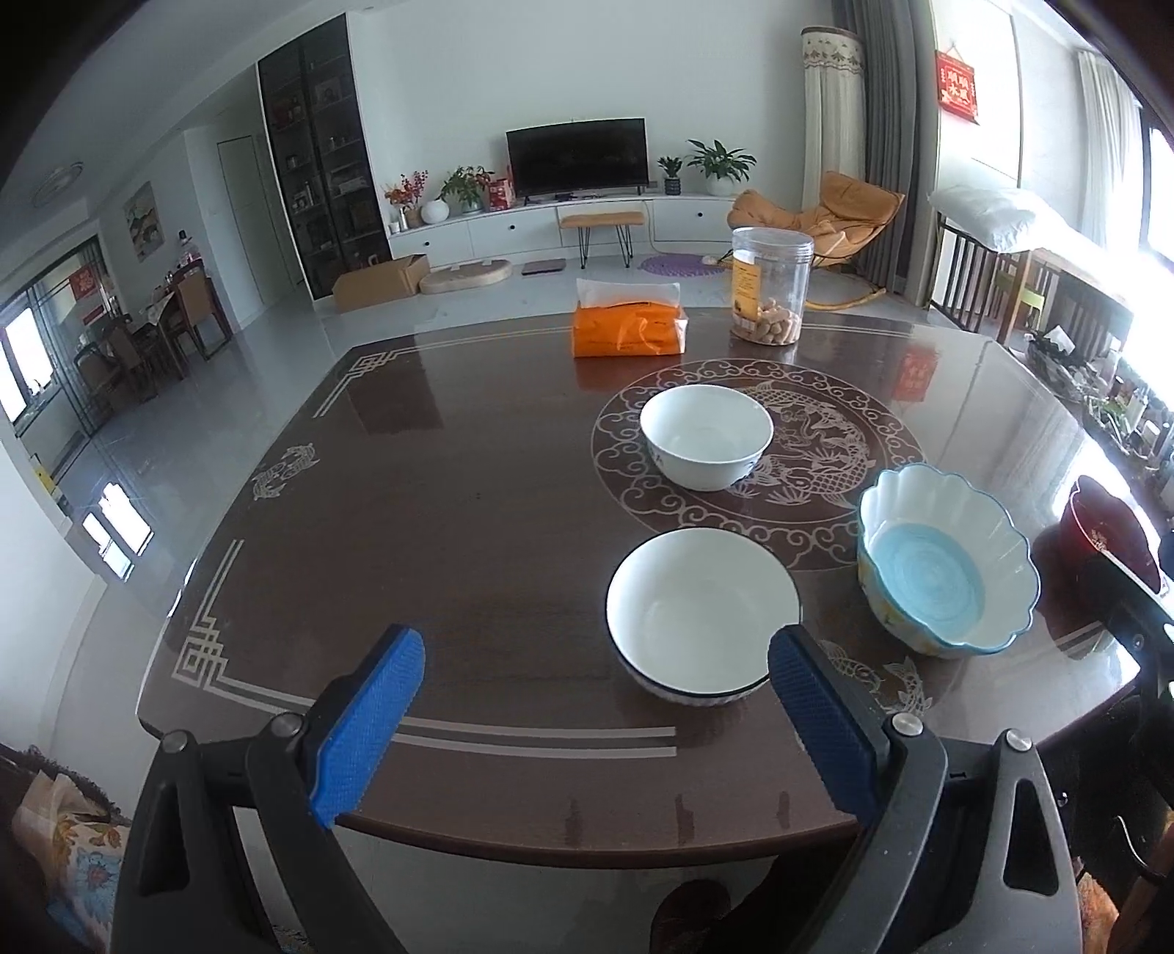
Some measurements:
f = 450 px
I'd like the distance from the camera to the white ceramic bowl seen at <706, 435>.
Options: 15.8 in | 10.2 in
15.8 in
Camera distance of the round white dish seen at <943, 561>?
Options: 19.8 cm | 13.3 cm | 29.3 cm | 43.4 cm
29.3 cm
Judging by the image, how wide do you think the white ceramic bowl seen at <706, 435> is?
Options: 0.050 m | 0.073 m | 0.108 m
0.108 m
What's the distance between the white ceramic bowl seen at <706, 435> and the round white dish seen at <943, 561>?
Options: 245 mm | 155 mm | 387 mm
245 mm
